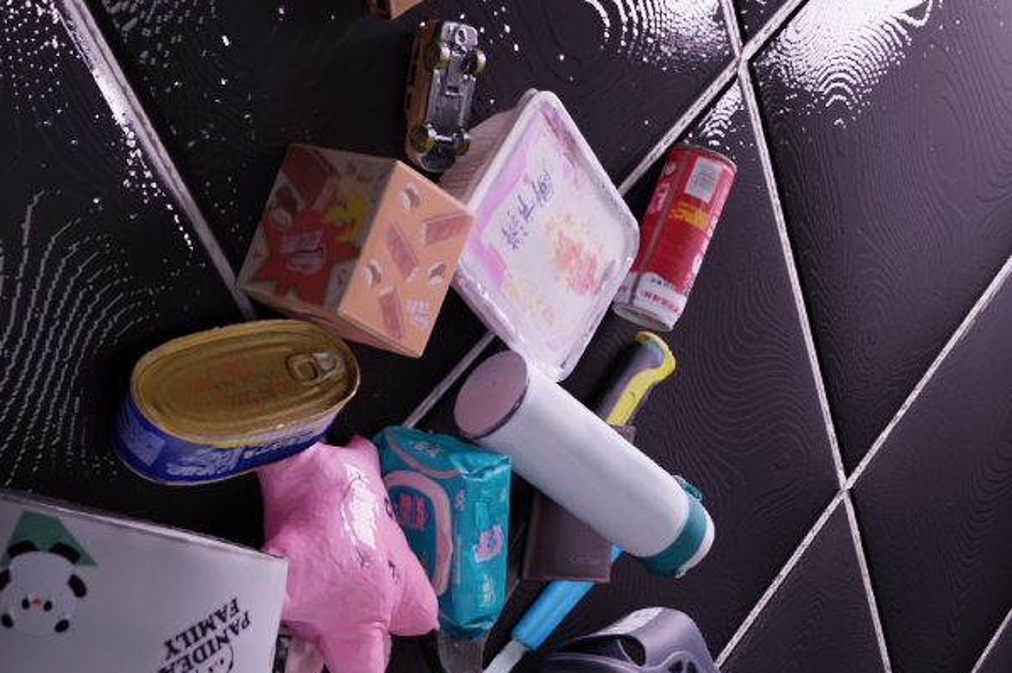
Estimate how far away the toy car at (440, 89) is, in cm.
97.2
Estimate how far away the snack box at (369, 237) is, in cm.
91.5
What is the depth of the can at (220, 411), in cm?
88.6
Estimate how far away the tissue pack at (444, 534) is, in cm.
104.0
